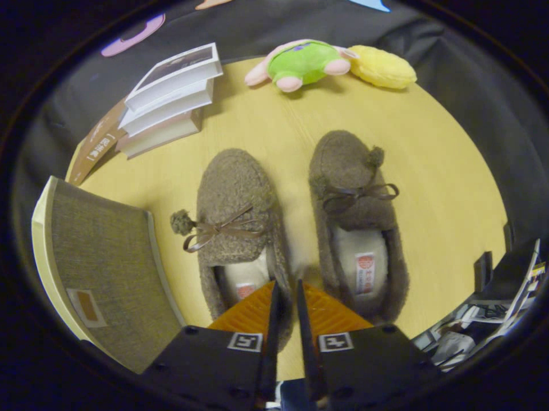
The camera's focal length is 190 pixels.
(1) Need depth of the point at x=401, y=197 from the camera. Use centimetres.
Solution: 21.6
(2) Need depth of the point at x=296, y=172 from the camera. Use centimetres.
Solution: 23.7
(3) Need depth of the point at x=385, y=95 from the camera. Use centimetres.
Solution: 29.0
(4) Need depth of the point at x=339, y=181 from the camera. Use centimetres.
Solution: 15.0
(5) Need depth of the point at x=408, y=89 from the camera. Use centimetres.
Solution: 30.5
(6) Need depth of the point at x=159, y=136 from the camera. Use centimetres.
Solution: 25.8
